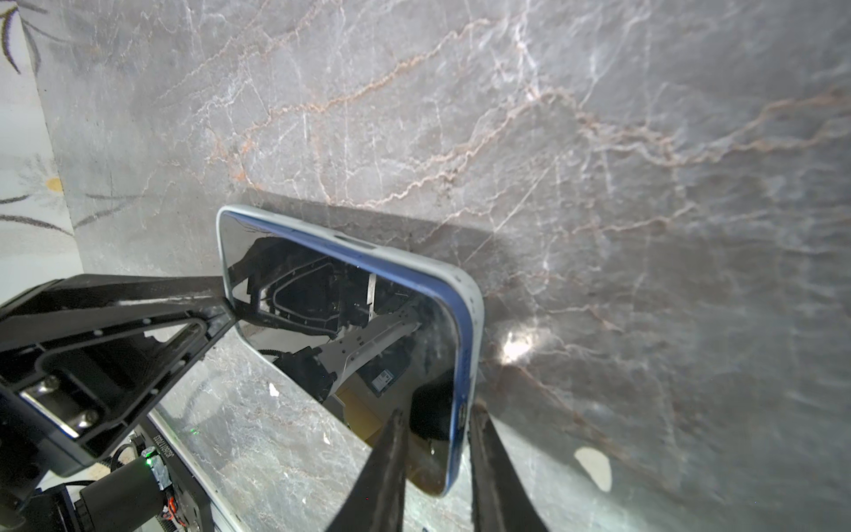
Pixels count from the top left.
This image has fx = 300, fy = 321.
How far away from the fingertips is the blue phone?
roughly 4.1 cm

